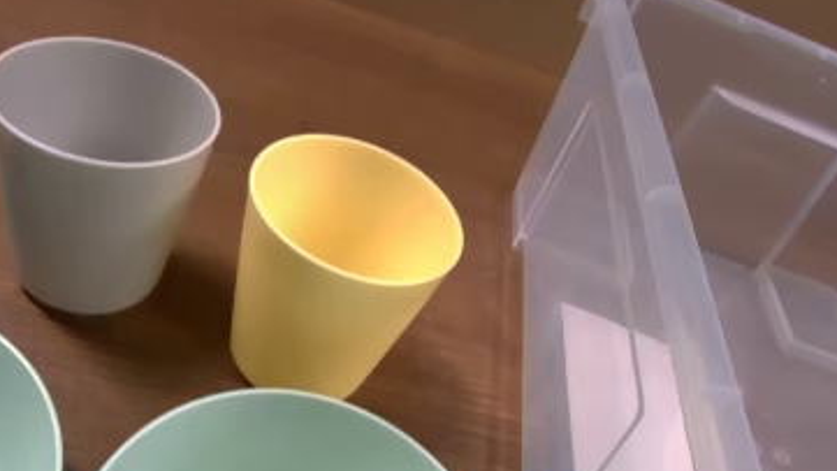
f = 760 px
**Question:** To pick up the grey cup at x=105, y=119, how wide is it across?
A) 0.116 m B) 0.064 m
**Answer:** B

